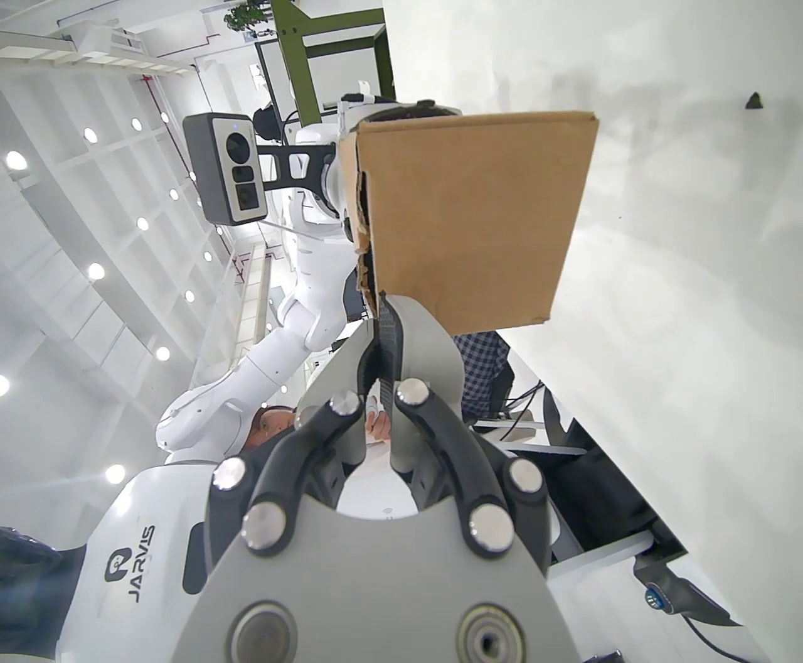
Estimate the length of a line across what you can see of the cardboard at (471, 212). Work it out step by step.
True size ≈ 8.6 cm
Opposite edges: (467, 116), (478, 330)
Size in the image = √((478 − 467)² + (330 − 116)²) = 214 px
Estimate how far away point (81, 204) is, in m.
3.56
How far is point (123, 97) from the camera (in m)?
4.44
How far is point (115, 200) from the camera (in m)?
4.09
